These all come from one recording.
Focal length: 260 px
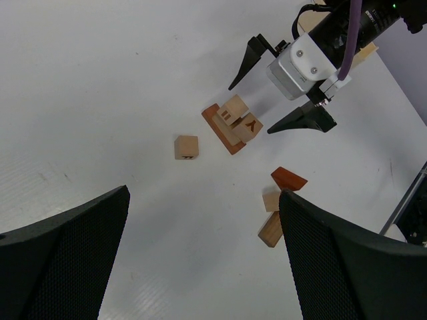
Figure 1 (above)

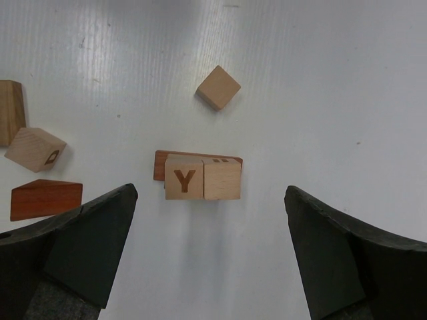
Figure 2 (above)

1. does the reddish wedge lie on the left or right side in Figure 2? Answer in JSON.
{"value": "left"}
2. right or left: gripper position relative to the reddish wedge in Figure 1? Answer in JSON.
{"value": "left"}
